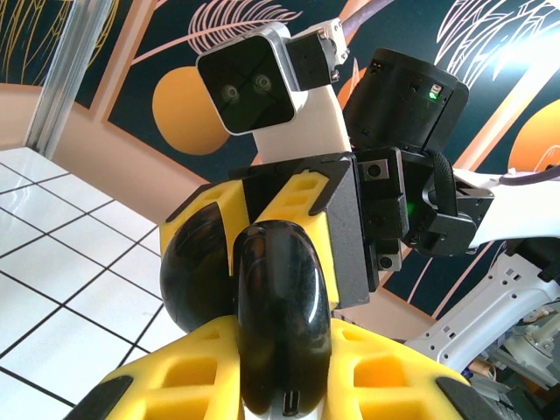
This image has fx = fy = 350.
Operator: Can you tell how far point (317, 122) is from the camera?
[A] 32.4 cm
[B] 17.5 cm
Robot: [B]
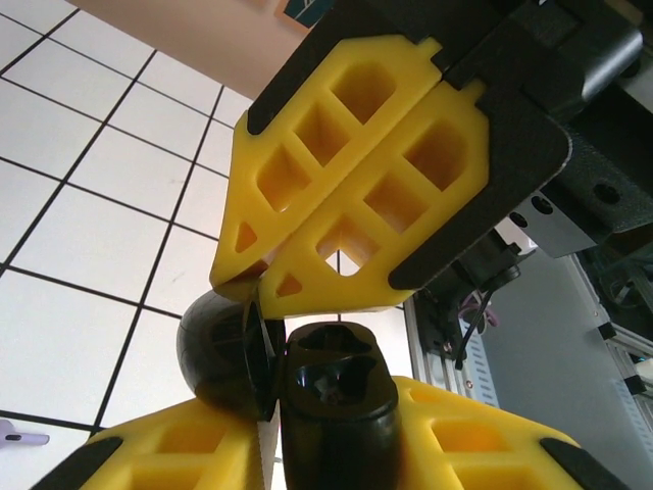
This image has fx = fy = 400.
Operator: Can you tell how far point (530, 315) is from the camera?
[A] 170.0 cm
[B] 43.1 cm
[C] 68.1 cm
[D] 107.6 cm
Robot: [C]
